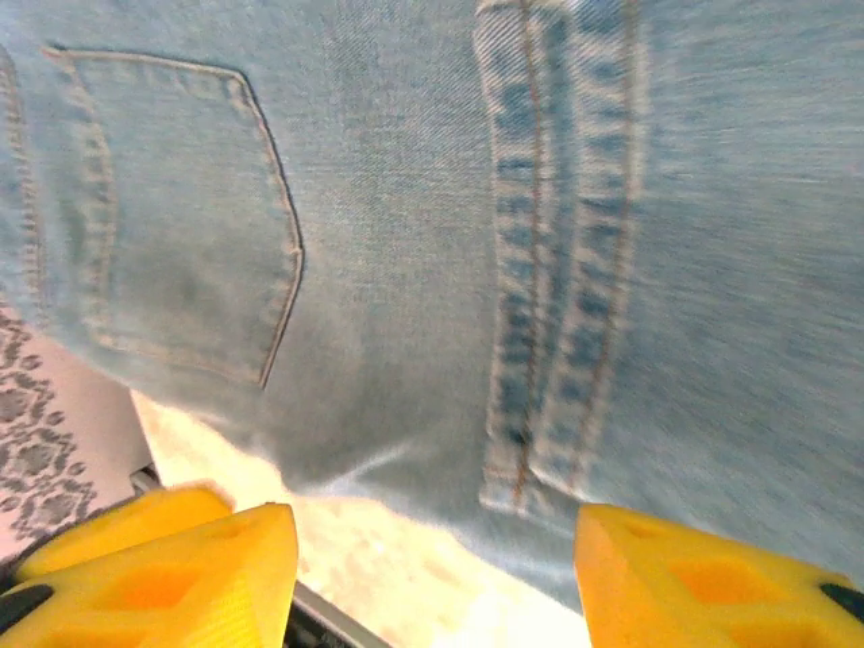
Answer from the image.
Robot: what's my move to the trousers at (392, 204) in my own frame, on all axes?
A. 1.4 cm to the left, 3.2 cm up and 11.2 cm forward
B. 1.4 cm to the left, 3.2 cm down and 11.2 cm forward
A.
